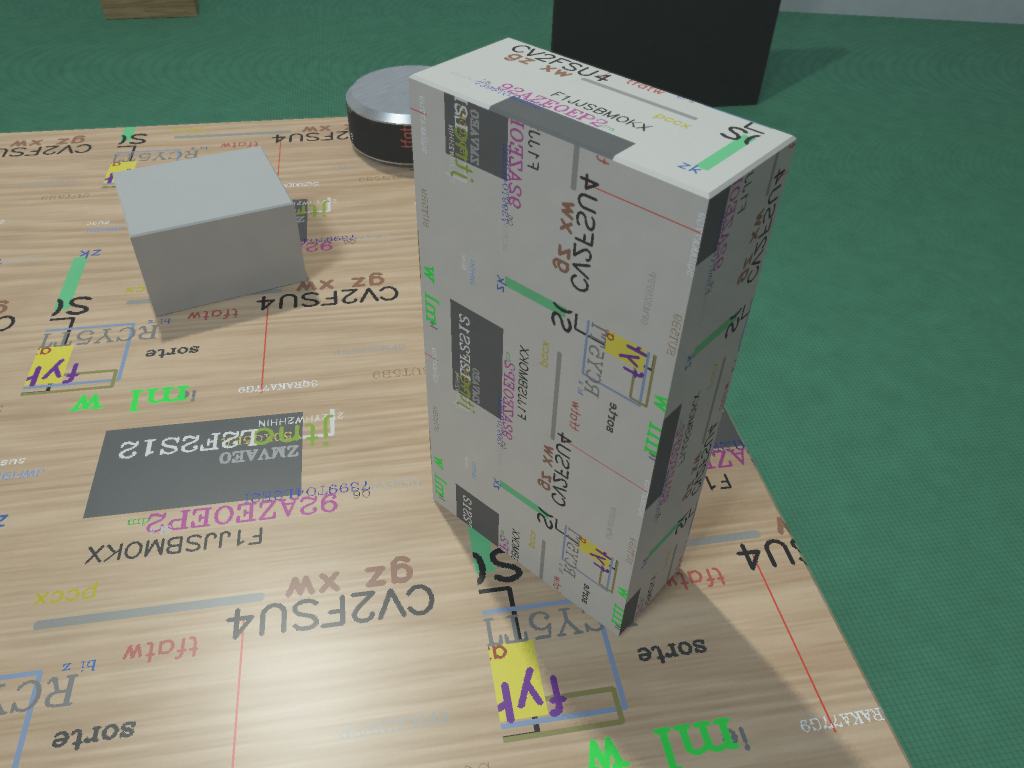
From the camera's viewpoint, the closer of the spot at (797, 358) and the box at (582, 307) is the box at (582, 307).
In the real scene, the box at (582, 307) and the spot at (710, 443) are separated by 7.3 cm, point to point.
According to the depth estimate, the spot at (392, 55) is 297.3 cm from the camera.
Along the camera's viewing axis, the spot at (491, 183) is 21.1 cm out.
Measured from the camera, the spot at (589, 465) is 24.3 cm away.
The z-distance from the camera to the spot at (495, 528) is 30.1 cm.
